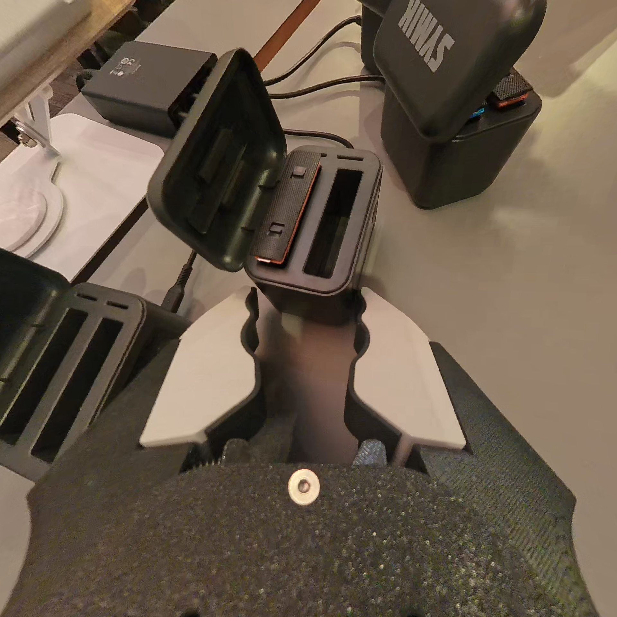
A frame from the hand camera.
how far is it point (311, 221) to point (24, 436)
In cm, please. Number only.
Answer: 14.2
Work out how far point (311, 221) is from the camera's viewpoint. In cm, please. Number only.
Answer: 11.4
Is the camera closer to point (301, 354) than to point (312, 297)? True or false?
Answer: False.
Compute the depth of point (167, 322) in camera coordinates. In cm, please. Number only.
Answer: 12.5
